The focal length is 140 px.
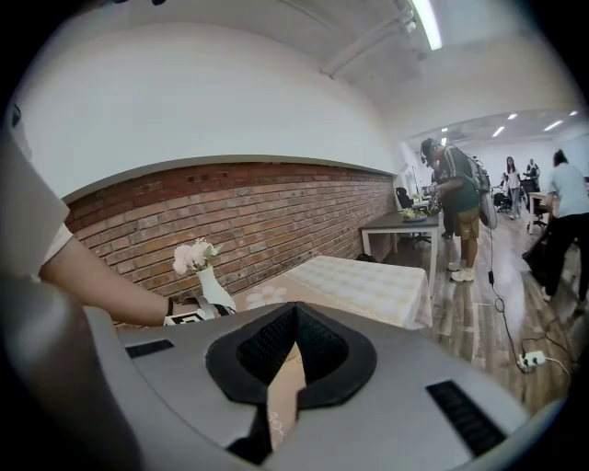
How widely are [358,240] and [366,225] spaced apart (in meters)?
0.21

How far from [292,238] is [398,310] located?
80.2 centimetres

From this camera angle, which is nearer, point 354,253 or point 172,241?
point 172,241

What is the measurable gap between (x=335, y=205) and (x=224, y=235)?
3.359ft

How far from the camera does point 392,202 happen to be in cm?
243.1

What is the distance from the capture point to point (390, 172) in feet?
6.74

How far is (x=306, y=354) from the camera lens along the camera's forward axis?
0.276 ft

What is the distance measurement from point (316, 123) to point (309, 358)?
4.607ft

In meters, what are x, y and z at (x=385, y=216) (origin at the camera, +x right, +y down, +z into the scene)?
(1.330, -0.258, 1.855)

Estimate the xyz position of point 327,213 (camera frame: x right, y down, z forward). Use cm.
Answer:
(28.8, -18.4, 124.5)

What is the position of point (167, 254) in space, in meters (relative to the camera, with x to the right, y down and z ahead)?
(-0.663, 0.105, 0.565)

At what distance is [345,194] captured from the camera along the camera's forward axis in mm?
1429

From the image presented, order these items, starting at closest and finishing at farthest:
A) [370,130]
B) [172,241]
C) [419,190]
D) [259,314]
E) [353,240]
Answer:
1. [259,314]
2. [172,241]
3. [353,240]
4. [370,130]
5. [419,190]

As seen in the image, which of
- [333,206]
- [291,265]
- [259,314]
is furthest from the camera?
[333,206]

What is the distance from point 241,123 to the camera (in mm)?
658

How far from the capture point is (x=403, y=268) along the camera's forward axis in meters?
0.48

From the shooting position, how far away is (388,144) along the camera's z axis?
2173mm

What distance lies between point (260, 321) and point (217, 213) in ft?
2.60

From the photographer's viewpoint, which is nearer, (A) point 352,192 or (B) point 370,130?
(A) point 352,192

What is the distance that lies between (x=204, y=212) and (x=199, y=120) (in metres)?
0.51

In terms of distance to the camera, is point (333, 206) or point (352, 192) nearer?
point (333, 206)

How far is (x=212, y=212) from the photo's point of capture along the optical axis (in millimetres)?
710

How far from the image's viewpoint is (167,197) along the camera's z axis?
568mm
